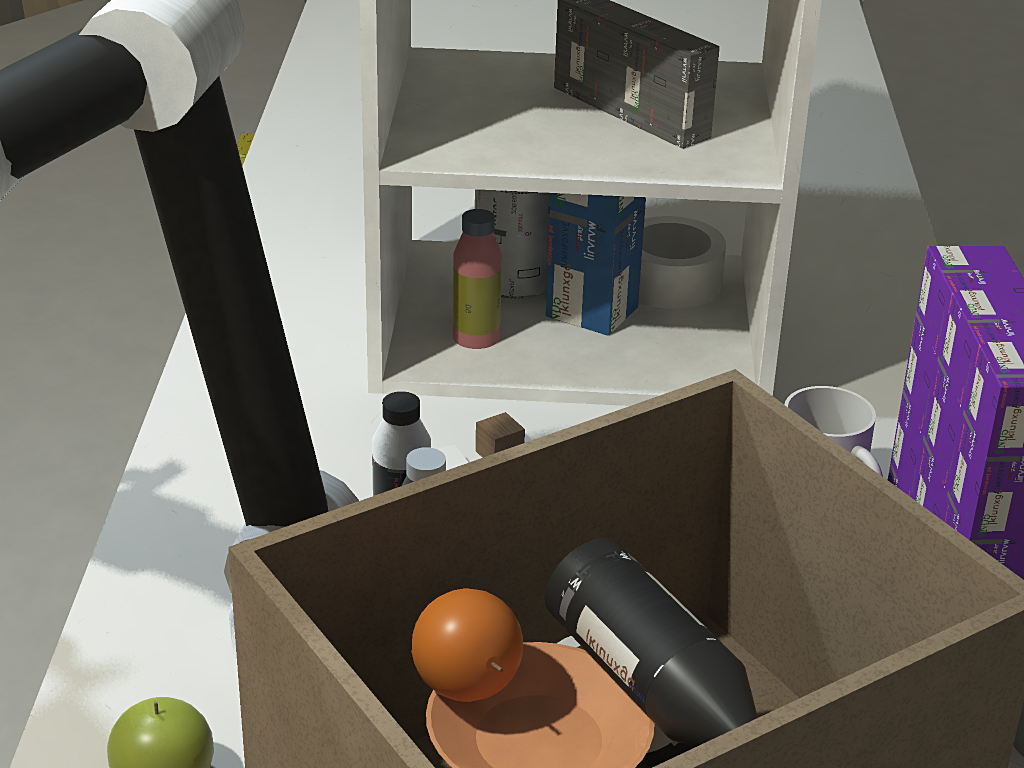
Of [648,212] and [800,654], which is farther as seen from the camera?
[648,212]

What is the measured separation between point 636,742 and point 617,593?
91 millimetres

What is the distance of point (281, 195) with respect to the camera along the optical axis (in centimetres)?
198.9

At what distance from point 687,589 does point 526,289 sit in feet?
1.600

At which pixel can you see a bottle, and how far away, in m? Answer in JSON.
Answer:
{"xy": [477, 282], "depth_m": 1.666}

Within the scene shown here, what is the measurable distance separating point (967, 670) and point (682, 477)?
11.48 inches

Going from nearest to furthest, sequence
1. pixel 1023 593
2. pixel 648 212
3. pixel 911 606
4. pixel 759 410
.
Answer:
pixel 1023 593
pixel 911 606
pixel 759 410
pixel 648 212

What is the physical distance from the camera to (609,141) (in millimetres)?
1598

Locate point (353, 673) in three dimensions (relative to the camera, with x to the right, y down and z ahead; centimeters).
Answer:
(-8.9, 16.3, 101.8)

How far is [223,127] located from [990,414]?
1.799 ft

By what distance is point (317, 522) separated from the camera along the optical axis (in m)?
1.135

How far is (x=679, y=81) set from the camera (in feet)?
5.123

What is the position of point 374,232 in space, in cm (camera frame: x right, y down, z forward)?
(-12.0, -13.2, 157.0)

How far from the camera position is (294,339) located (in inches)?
68.36

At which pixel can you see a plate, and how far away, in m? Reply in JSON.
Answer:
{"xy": [544, 718], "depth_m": 1.141}

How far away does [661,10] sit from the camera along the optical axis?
2.483 m

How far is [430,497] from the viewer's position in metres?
1.172

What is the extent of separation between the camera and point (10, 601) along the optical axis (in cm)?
261.0

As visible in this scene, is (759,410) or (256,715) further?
(759,410)
